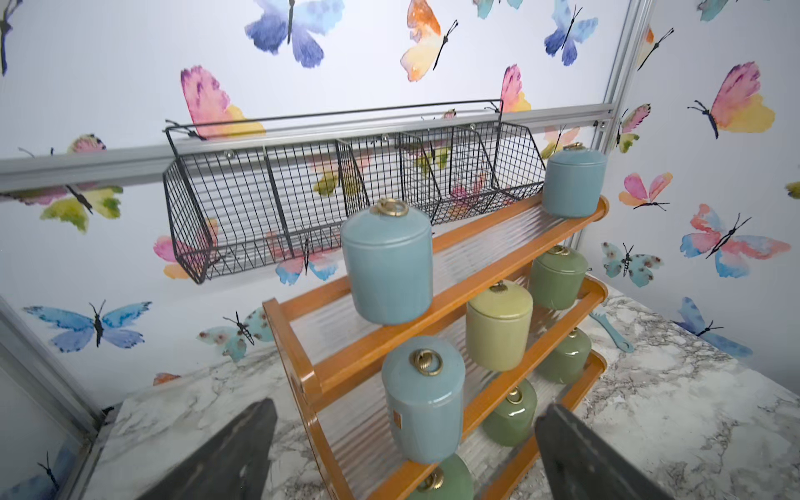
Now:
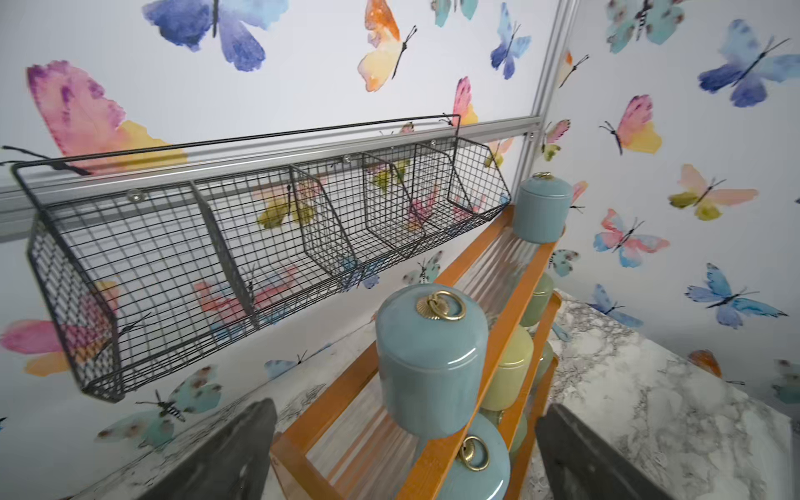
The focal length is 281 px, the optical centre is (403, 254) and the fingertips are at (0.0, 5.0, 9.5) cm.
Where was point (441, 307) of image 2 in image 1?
[388, 208]
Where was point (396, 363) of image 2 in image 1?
[350, 246]
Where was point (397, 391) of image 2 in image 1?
[353, 274]
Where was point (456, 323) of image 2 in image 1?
[398, 218]
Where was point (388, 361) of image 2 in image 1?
[346, 248]
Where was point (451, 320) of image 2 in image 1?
[394, 216]
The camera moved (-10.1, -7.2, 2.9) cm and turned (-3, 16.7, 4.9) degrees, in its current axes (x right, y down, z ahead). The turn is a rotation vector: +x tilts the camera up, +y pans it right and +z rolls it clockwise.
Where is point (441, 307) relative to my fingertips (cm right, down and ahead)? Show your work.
Same point in image 1: (388, 208)
Lens distortion: small
Corrected for the turn = (388, 208) rotated by (3, -16.7, -4.9) degrees = (297, 194)
Shift in x = 297 − 441 = -144 px
Pixels from centre = 297 − 403 = -106 px
Depth = (focal length × move right − pixels from centre × move ahead) / shift = (281 × (-10.1) − (-106) × 2.9) / (-144) = (-2838.1 − (-307.4)) / (-144) = -2530.7 / (-144) = 17.6 cm
Right of the camera ≈ 2.3 cm
Down from the camera ≈ 3.1 cm
Offset = (right, down, depth) − fingertips = (2.3, 3.1, 17.6) − (0.0, 5.0, 9.5) = (2.3, -1.9, 8.1) cm
Between the fingers? no
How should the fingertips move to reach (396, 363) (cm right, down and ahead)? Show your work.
Same point in image 1: (350, 246)
Lens distortion: small
Corrected for the turn = (350, 246) rotated by (3, -16.7, -4.9) degrees = (256, 238)
Shift in x = 256 − 396 = -140 px
Pixels from centre = 256 − 403 = -147 px
Depth = (focal length × move right − pixels from centre × move ahead) / shift = (281 × (-10.1) − (-147) × 2.9) / (-140) = (-2838.1 − (-426.3)) / (-140) = -2411.8 / (-140) = 17.2 cm
Right of the camera ≈ -0.4 cm
Down from the camera ≈ 6.3 cm
Offset = (right, down, depth) − fingertips = (-0.4, 6.3, 17.2) − (0.0, 5.0, 9.5) = (-0.4, 1.3, 7.7) cm
Between the fingers? no
